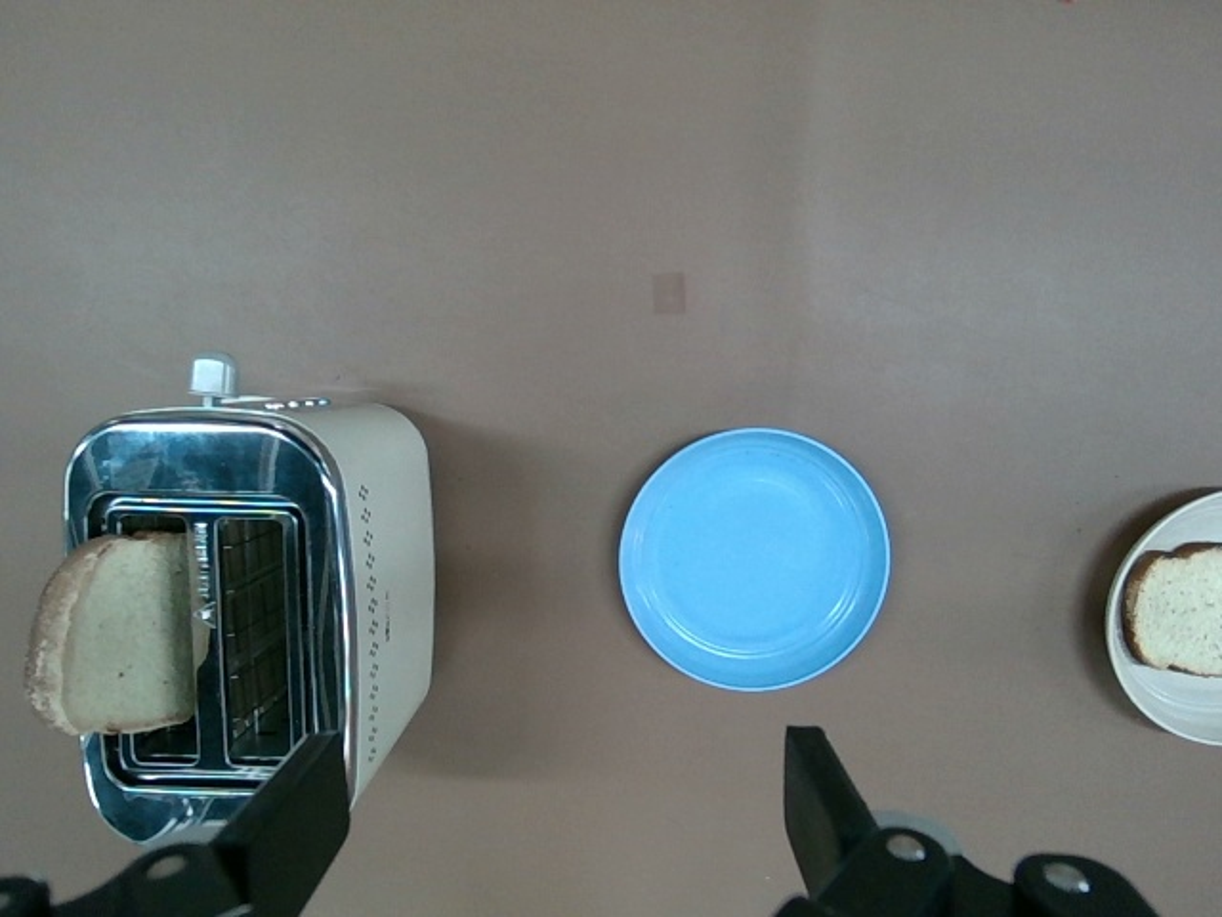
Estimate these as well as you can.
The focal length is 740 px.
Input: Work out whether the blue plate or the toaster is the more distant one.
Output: blue plate
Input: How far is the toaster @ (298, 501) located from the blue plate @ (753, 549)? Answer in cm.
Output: 32.6
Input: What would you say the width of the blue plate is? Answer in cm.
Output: 20.0
